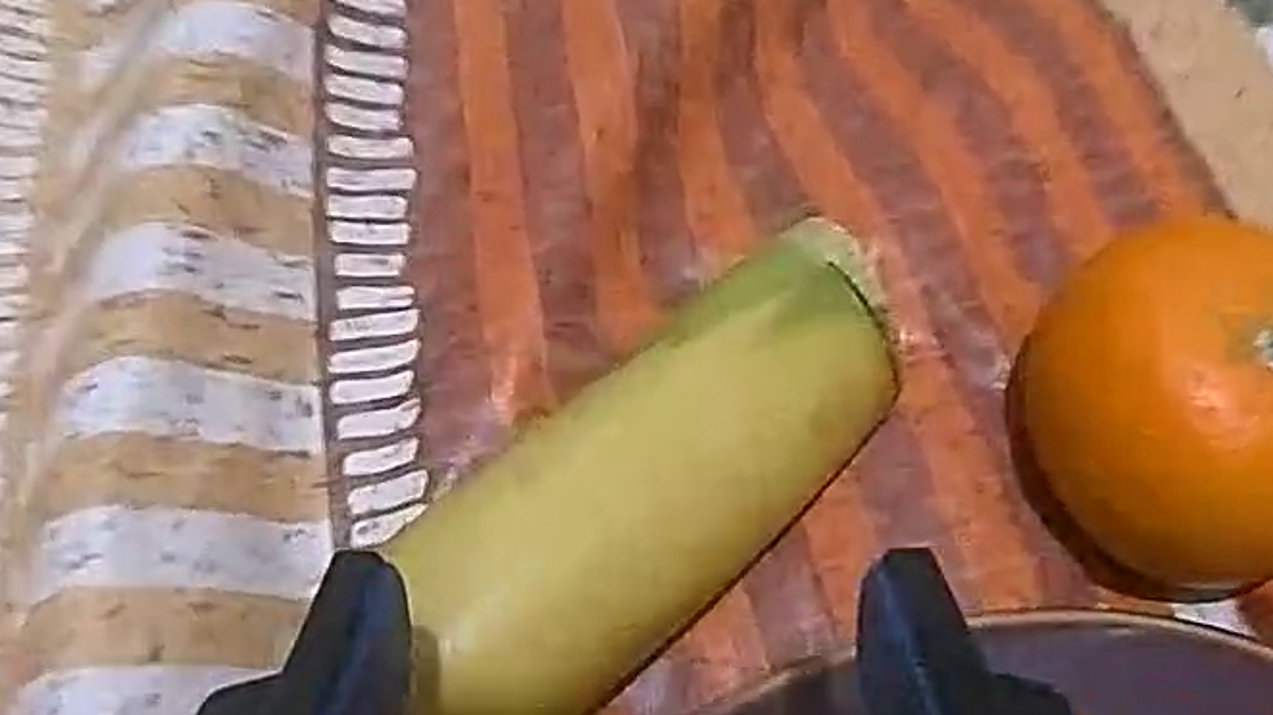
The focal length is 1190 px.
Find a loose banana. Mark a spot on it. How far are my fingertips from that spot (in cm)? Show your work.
Where the fingertips would meet: pixel (636, 588), depth ≈ 13.1 cm
Loose banana: pixel (637, 504), depth ≈ 16.5 cm
Forward = object depth − fingertip depth = 16.5 − 13.1 = 3.4 cm
Right of the fingertips ≈ 0.0 cm
Down from the fingertips ≈ -0.3 cm
Distance = √(forward² + right² + down²) = √(3.4² + 0.0² + (-0.3)²) = 3.4 cm
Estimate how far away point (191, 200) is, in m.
0.189
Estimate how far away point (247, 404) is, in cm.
18.4
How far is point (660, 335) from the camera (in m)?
0.183
